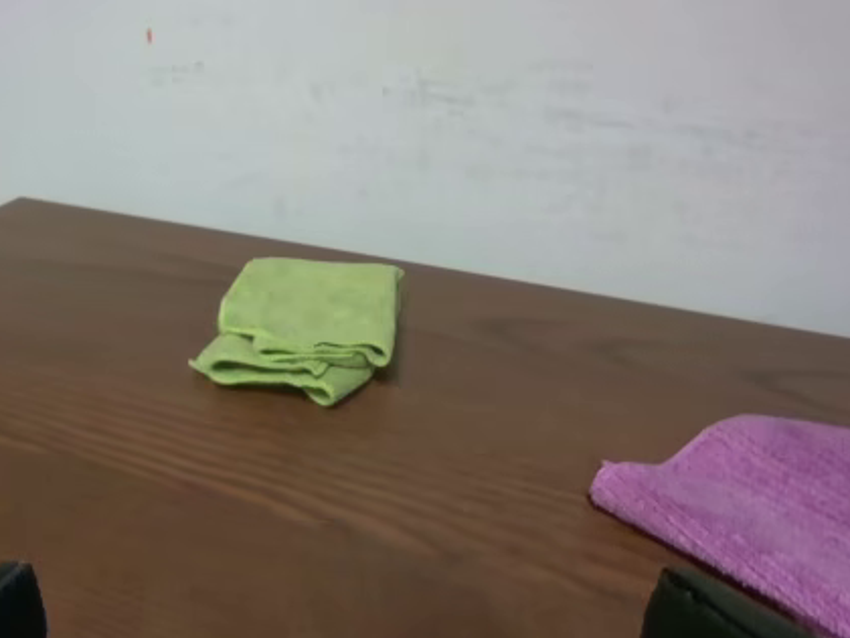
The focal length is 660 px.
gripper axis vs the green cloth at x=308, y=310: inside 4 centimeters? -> No.
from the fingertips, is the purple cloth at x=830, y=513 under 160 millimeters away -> No.
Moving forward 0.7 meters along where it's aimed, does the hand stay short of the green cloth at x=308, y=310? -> No.
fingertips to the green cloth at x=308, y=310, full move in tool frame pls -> 2.1 centimeters left, 9.3 centimeters down, 35.0 centimeters forward.
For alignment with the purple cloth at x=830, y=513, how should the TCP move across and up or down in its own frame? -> 27.2 centimeters right, 16.0 centimeters down.
